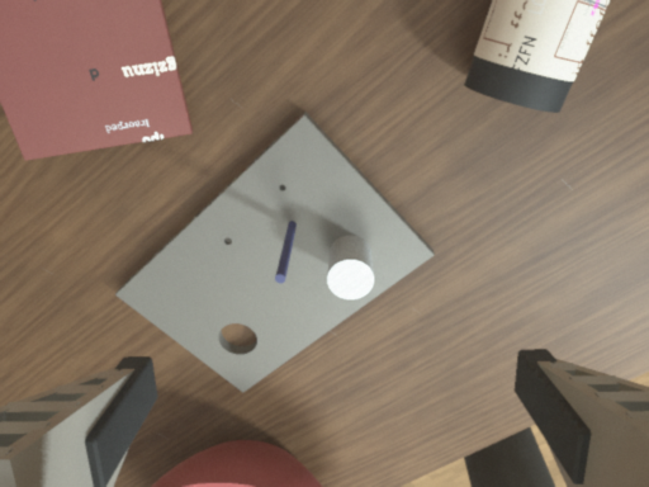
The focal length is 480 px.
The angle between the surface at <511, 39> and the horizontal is 42 deg.
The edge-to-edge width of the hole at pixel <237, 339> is 2.8 cm.
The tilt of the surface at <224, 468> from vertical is 17 deg.
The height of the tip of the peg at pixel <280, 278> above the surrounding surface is 6.4 cm.
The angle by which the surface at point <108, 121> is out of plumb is 76 deg.
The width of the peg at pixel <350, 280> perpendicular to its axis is 2.7 cm.
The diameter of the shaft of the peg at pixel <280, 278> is 0.5 cm.
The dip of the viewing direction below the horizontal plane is 62 deg.
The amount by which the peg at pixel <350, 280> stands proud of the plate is 3.1 cm.
